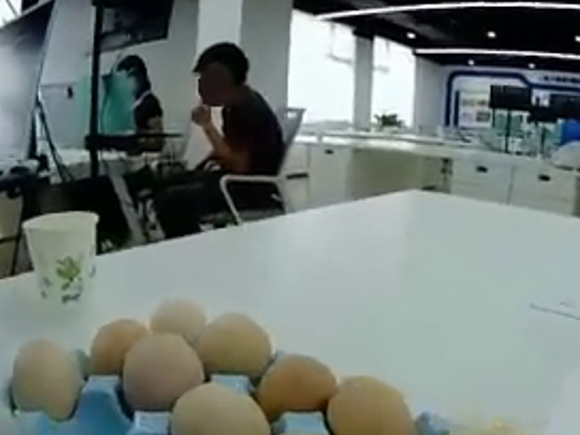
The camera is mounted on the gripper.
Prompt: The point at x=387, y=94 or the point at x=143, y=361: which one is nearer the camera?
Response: the point at x=143, y=361

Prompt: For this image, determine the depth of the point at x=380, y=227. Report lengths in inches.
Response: 27.9 inches

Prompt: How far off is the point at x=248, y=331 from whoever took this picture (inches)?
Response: 9.0 inches

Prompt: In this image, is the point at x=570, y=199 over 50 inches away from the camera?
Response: yep

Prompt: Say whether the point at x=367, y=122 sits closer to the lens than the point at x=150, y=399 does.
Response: nope

